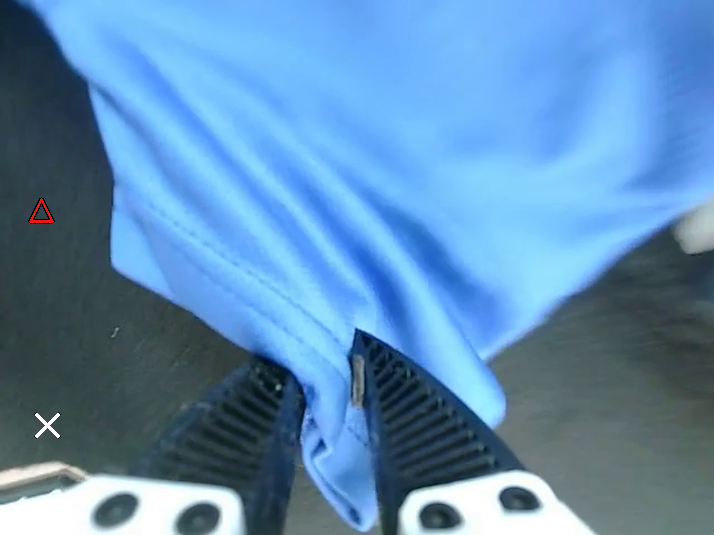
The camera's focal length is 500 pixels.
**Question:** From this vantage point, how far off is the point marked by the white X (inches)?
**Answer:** approximately 7.6 in

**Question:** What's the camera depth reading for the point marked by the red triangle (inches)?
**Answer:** approximately 6.3 in

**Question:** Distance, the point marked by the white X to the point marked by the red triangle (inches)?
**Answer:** approximately 3.4 in

